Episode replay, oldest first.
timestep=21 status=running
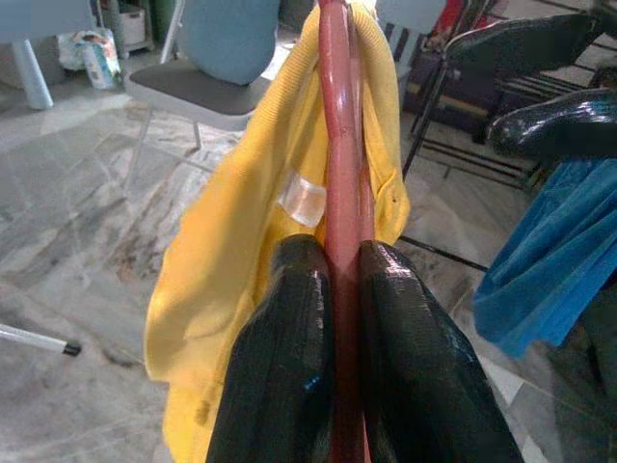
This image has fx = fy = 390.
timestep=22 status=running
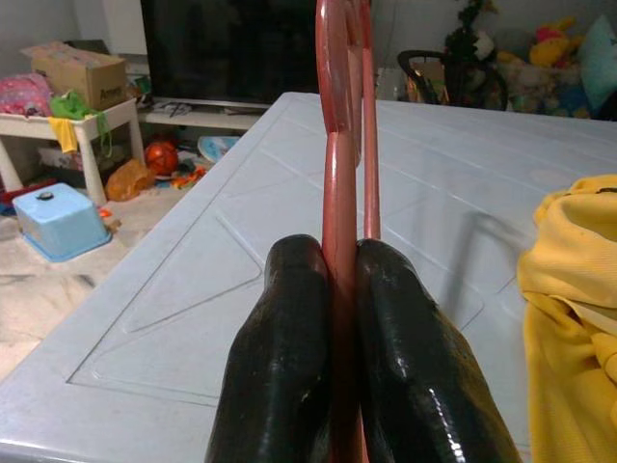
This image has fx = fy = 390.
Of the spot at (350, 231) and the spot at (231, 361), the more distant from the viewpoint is the spot at (350, 231).
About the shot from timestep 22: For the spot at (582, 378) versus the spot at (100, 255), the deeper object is the spot at (100, 255).
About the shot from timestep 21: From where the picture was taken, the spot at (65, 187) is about 1.217 m away.
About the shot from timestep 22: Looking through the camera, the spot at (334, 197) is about 0.094 m away.
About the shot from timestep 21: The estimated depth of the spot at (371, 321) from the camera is 0.067 m.
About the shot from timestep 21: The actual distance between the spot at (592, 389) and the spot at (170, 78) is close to 1.407 m.
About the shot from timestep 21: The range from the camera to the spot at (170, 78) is 1.049 m.
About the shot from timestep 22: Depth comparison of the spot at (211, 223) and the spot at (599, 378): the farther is the spot at (211, 223).
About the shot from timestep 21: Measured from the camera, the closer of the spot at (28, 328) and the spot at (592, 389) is the spot at (28, 328).
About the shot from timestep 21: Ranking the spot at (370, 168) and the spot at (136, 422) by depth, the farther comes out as the spot at (136, 422).
